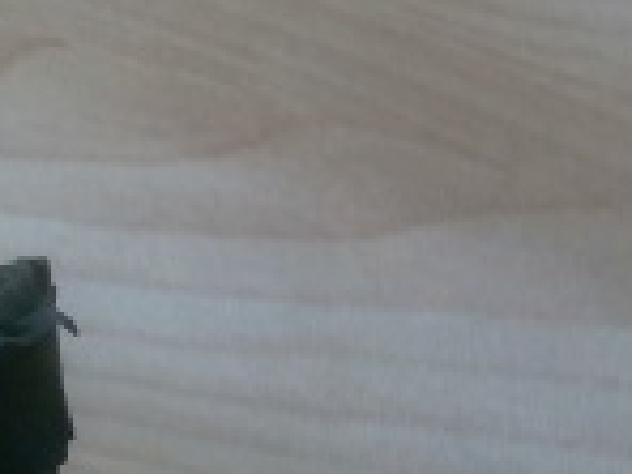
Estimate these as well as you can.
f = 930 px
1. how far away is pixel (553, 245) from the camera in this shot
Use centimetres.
15.8 cm
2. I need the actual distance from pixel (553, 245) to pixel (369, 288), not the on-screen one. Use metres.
0.033 m
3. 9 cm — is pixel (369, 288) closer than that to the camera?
no
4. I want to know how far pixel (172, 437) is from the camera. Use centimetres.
14.8 cm
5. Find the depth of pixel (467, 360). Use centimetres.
15.1 cm
